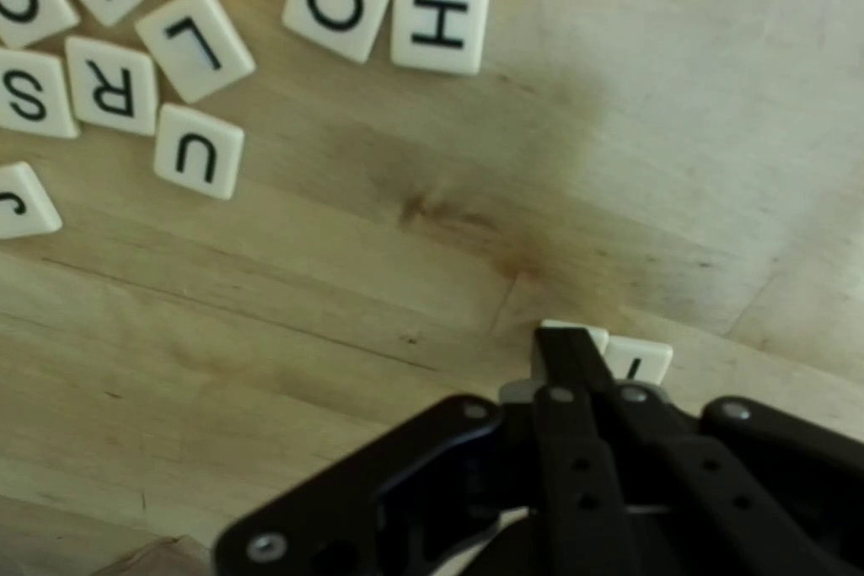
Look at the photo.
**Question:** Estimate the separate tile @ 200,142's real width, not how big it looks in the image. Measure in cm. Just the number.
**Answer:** 1.9

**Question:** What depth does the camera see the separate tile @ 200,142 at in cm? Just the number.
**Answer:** 14.4

